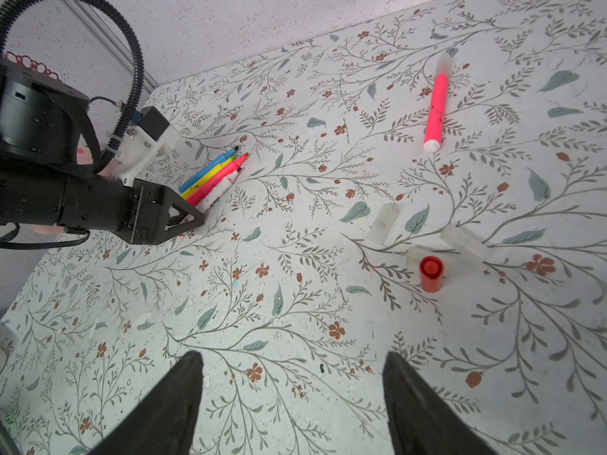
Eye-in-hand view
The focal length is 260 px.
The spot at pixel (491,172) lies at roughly 0.241 m from the camera.
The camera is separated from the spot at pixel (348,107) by 0.354 m.
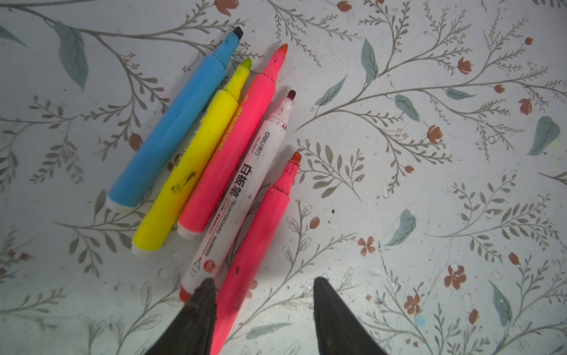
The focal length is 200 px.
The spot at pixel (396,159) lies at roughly 0.137 m from the camera.
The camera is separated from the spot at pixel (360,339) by 0.058 m.
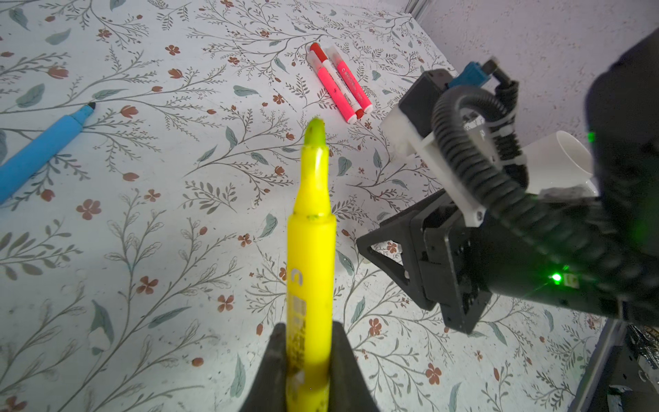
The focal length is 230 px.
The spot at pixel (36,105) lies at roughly 0.215 m from the camera.
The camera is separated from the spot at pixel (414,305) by 0.258 m.
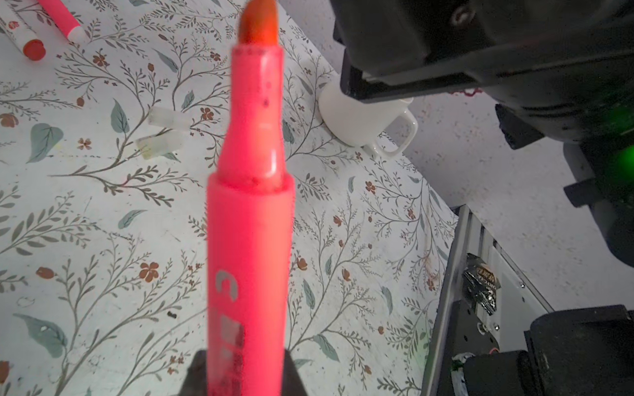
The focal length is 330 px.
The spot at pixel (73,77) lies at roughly 0.231 m from the camera.
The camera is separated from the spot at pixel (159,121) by 0.266 m.
